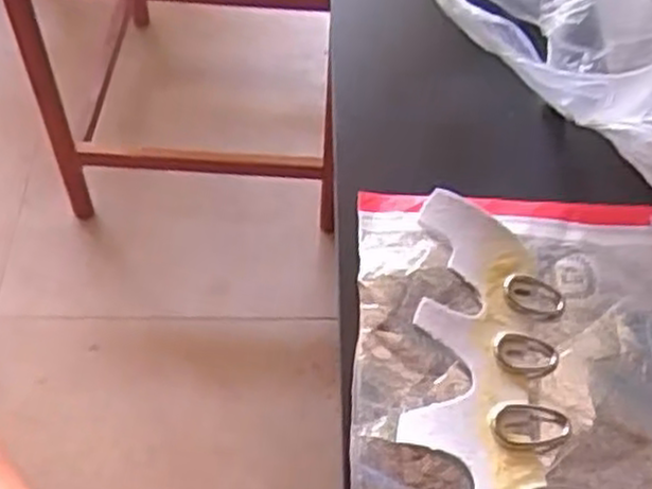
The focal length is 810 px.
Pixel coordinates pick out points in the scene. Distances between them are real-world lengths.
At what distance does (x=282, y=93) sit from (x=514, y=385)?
1190mm

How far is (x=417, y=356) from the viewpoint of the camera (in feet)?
1.17

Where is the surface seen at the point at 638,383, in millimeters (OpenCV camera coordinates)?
(139, 62, 351)

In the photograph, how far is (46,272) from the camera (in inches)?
49.17

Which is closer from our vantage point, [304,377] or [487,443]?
[487,443]

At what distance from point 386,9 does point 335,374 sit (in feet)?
2.06

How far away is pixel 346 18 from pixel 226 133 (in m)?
0.79

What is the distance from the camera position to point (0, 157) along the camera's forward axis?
1386 mm

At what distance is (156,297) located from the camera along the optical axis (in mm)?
1222

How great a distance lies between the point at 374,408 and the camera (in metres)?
0.34

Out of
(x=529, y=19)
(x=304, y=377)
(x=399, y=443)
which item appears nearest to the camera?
(x=399, y=443)

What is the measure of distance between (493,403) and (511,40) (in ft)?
0.58

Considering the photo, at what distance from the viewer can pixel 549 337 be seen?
0.36 m

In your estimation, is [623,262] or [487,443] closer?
[487,443]

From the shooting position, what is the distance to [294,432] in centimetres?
109.1

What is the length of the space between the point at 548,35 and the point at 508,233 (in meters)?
0.14

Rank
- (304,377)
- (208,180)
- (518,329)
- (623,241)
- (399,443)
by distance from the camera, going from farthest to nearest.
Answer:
(208,180)
(304,377)
(623,241)
(518,329)
(399,443)

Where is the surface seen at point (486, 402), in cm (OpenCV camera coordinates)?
(6.9, 6.8, 34.1)

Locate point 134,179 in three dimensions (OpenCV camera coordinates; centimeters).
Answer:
(-29.7, -9.8, 127.0)

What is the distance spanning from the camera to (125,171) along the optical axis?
1274 millimetres

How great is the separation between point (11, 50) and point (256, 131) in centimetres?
43.0

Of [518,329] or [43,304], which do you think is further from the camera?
[43,304]

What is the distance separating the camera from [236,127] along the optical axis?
145.6 cm
